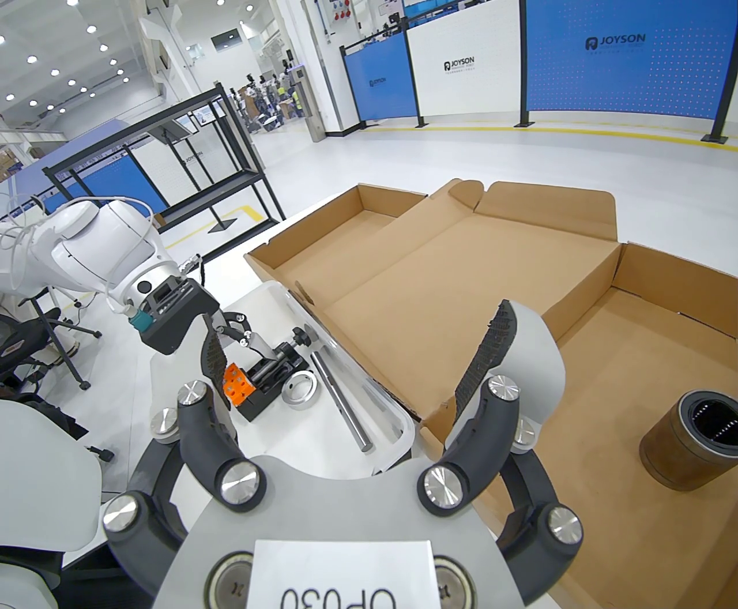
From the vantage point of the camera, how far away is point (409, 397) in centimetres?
25.8

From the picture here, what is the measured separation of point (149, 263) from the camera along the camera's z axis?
323mm

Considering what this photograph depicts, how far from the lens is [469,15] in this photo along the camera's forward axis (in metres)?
2.282

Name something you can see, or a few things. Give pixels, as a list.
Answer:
- brown cylinder (686, 449)

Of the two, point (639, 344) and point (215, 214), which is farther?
point (215, 214)

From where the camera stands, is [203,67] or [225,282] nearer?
[225,282]

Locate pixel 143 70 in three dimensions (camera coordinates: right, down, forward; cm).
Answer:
(-349.2, -386.2, 427.1)

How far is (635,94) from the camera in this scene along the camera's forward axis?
1.718 meters

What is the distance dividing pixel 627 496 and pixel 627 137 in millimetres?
2667

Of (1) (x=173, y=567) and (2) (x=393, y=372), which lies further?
(2) (x=393, y=372)

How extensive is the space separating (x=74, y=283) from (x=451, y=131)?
11.272 ft

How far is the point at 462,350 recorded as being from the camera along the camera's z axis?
0.902 ft

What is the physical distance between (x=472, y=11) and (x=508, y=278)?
333.7 cm

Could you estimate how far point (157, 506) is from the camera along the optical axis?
66mm

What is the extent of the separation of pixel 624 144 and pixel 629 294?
2.334 meters

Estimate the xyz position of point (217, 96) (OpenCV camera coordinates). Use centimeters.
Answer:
(-62.6, -94.0, 122.1)

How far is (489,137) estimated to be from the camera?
247.4cm

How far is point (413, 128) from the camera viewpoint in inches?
132.02
